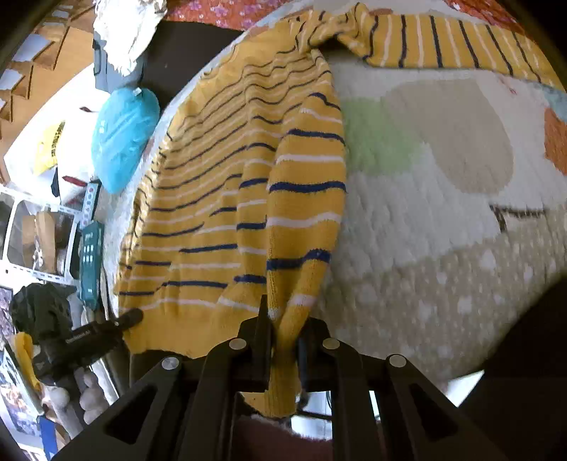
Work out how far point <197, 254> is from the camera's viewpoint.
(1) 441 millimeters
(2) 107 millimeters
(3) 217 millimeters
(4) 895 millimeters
3

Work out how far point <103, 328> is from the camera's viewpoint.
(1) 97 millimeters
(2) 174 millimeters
2

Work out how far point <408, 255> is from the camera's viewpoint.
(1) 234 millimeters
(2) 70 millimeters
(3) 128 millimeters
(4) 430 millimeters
3

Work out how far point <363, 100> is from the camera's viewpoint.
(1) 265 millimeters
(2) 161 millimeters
2

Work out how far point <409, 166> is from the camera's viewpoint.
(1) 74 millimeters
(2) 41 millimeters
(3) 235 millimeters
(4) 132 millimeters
4

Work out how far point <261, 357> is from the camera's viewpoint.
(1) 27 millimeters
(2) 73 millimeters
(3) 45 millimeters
2

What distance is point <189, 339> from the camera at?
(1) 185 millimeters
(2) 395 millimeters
1

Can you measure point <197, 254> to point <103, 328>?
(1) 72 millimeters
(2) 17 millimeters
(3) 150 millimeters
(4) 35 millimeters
3

